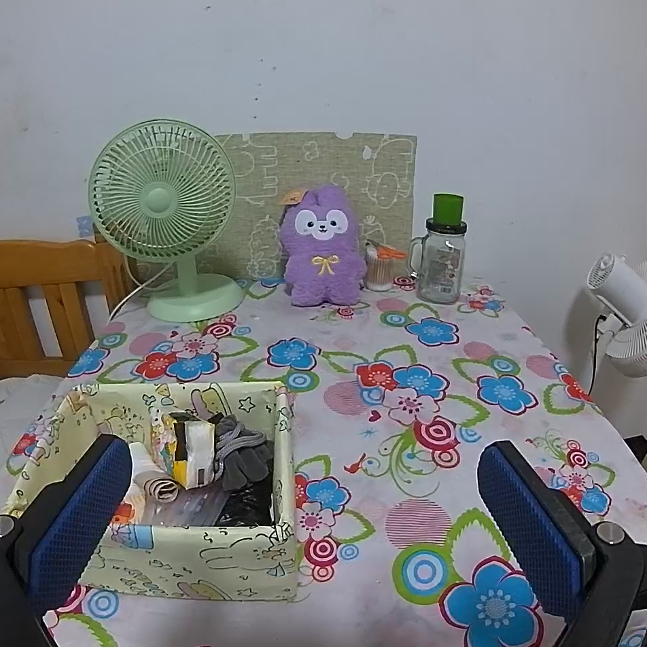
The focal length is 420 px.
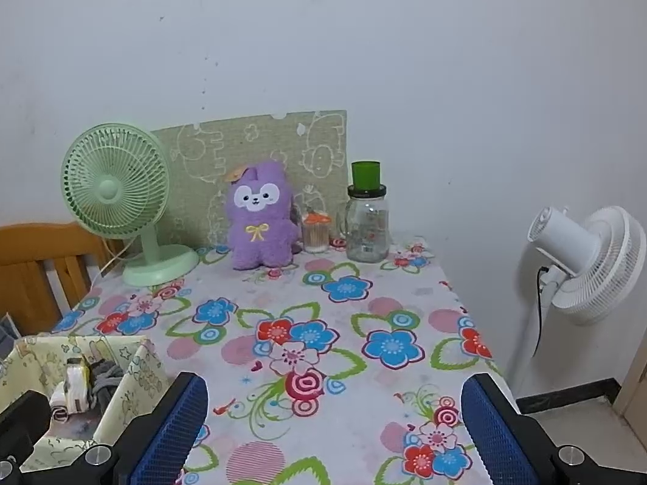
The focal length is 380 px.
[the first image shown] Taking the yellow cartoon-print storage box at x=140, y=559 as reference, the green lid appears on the right side in the photo.
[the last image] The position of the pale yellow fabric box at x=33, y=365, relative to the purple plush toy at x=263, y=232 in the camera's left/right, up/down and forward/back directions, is 24 cm to the left, 19 cm down and 35 cm back.
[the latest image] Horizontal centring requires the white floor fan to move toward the left.
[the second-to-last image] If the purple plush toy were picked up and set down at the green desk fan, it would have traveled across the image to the left.
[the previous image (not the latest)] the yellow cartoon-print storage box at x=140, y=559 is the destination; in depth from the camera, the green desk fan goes closer
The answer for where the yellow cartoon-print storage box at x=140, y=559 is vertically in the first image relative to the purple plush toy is down.
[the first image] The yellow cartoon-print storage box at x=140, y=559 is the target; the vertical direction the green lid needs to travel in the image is down.
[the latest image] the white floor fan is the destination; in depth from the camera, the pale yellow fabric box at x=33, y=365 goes farther
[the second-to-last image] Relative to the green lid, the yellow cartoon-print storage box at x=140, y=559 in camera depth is closer.
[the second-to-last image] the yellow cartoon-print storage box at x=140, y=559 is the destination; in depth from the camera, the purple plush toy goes closer
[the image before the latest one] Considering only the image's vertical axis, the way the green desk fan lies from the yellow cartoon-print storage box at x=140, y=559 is up.
